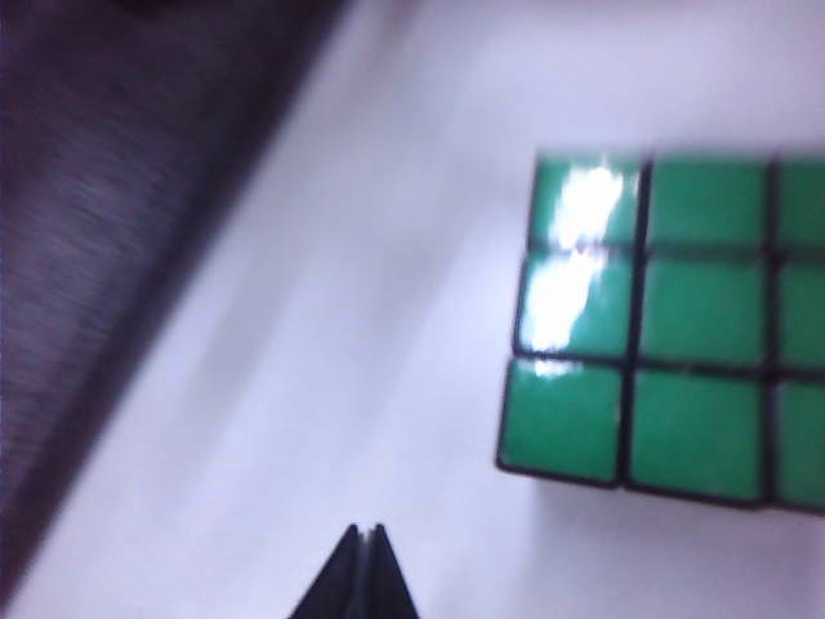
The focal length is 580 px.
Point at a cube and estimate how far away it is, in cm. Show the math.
Pixel: (698, 431)
Endpoints: (694, 493), (704, 377)
Span in pixels = √((704 - 694)² + (493 - 377)²) = 116 px
Actual span ≈ 1.8 cm
Distance from the camera = focal length × actual span / span in pixels = 580 × 1.8 / 116 = 9.0 cm
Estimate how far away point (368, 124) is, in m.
0.201
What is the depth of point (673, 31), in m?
0.181
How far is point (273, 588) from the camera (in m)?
0.160
